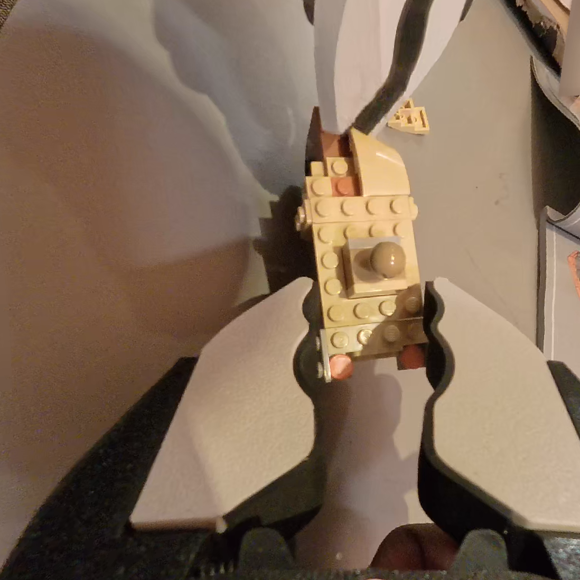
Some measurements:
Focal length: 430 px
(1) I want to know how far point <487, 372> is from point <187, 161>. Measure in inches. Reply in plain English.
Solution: A string stretched from point <487, 372> to point <187, 161> would measure 5.6 inches.
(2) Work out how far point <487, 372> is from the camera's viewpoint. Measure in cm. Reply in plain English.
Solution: Point <487, 372> lies at roughly 8.3 centimeters from the camera.
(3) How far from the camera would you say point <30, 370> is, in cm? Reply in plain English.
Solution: Point <30, 370> appears at a camera distance of 14.1 centimeters.
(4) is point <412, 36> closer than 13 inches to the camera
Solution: Yep
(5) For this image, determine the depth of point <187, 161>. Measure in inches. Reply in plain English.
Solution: In camera coordinates, point <187, 161> has a depth of 7.1 inches.
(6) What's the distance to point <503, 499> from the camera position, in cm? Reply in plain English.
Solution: The camera is separated from point <503, 499> by 5.8 centimeters.
